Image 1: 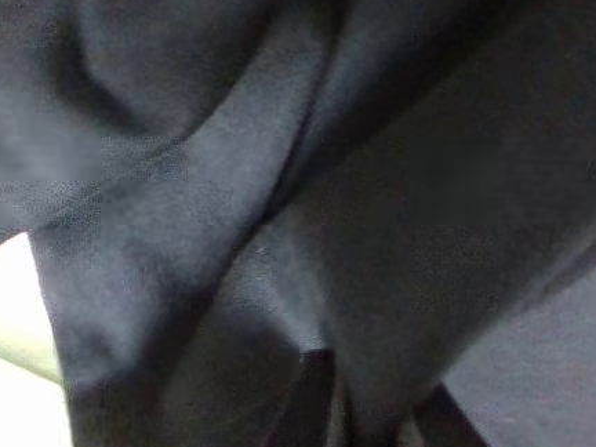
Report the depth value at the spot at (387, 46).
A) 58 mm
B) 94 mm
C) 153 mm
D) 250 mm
C
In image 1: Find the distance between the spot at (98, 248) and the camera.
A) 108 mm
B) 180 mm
B
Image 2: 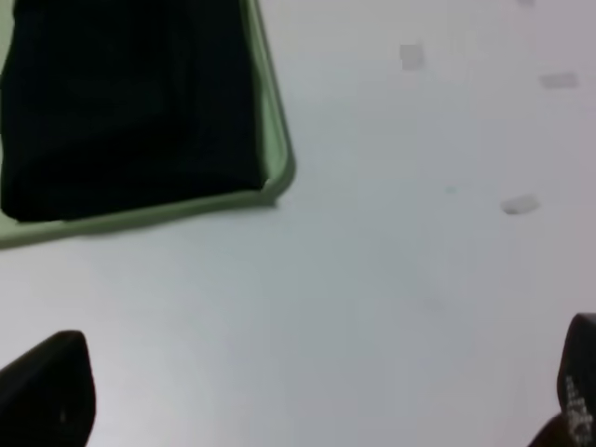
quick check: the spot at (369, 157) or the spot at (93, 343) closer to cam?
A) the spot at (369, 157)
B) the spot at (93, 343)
B
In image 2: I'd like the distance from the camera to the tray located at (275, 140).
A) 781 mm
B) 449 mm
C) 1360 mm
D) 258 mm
B
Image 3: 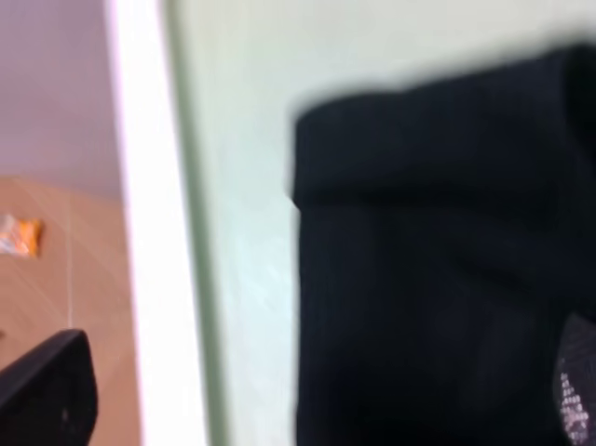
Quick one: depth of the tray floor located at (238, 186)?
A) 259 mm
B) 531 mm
A
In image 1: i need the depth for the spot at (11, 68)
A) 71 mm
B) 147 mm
B
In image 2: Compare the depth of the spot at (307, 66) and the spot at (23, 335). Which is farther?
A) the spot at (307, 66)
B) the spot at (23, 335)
A
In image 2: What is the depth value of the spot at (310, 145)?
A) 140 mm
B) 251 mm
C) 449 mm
C
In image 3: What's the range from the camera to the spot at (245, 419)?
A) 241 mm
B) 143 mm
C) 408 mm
A
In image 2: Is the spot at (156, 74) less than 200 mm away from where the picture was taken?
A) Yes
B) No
B
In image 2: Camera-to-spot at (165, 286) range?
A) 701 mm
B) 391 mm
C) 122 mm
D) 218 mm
B
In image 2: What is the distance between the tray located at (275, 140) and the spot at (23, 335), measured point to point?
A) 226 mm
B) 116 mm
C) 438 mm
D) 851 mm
A
